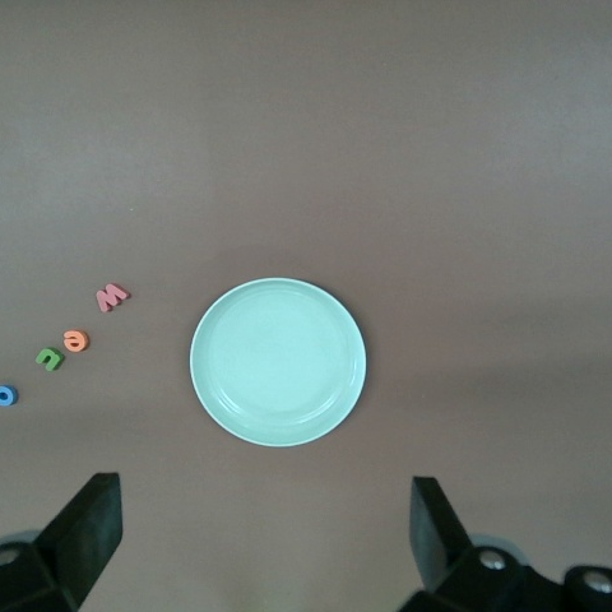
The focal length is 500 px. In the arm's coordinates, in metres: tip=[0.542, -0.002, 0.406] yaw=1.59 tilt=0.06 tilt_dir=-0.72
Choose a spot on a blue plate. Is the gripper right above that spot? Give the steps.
Blue plate: at (278, 360)
Spot straight below the gripper: (303, 303)
Gap right in the picture ≈ -0.031 m
Gap up in the picture ≈ -0.067 m
Picture right, in the arm's axes = (cos(yaw), sin(yaw)) = (cos(1.59), sin(1.59)) = (-0.019, 1.000)
Picture up, in the arm's axes = (-sin(yaw), cos(yaw)) = (-1.000, -0.019)
Move = gap right × picture right + gap up × picture up = -0.031 × (-0.019, 1.000) + (-0.067) × (-1.000, -0.019) = (0.068, -0.030) m
New position = tip + move = (0.542, -0.002) + (0.068, -0.030) = (0.610, -0.032) m
Distance to move = √(0.068² + (-0.030)²) = 0.074 m
Lined up (within 0.02 m)? 0.074 ≥ 0.02, so no
